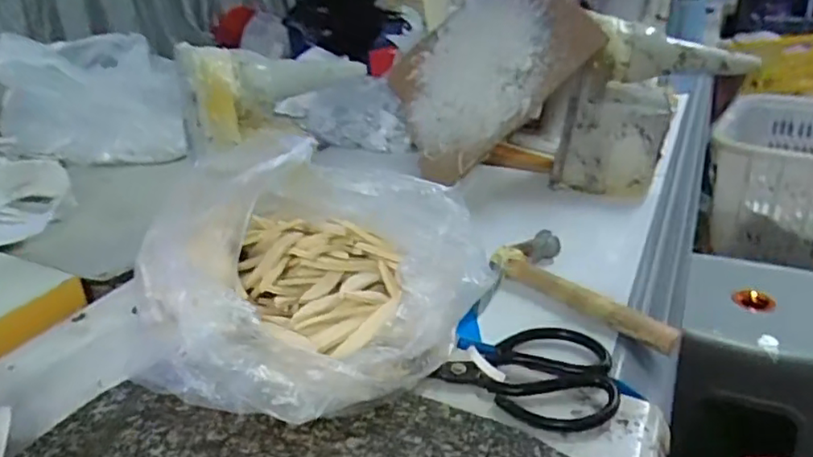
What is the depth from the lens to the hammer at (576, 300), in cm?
56.2
